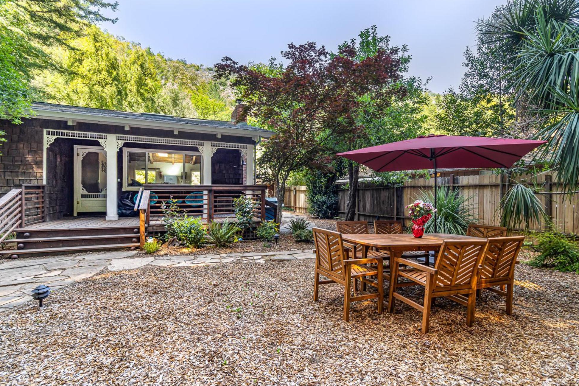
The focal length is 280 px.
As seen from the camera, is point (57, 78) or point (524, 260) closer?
point (524, 260)

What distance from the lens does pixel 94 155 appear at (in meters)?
8.68

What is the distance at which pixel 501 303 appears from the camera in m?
3.29

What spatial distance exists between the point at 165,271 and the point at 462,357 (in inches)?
159

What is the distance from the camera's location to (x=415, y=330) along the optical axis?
8.60 ft

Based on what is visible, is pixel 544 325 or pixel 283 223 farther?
pixel 283 223

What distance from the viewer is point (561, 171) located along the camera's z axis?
11.7ft

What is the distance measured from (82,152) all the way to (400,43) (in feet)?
34.9

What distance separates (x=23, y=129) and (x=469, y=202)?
36.1ft

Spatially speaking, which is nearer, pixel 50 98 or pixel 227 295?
pixel 227 295

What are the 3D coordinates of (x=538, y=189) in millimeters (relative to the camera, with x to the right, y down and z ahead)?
(4190, -65, 4750)

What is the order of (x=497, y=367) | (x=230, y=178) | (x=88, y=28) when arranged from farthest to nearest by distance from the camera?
(x=88, y=28), (x=230, y=178), (x=497, y=367)

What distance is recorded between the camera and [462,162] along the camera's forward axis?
4.42 meters

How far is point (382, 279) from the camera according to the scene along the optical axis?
2982mm

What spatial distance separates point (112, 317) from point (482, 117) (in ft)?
38.7

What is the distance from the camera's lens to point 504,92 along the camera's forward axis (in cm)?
949

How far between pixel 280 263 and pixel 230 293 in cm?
165

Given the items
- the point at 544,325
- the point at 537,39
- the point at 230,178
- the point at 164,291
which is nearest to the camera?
the point at 544,325

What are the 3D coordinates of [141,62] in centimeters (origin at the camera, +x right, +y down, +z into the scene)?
(-1096, -960, 2094)

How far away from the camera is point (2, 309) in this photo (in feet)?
9.99

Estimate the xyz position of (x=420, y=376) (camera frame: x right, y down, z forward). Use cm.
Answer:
(91, 127, 195)

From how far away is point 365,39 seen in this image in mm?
9317

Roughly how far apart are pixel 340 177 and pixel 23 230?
10306mm
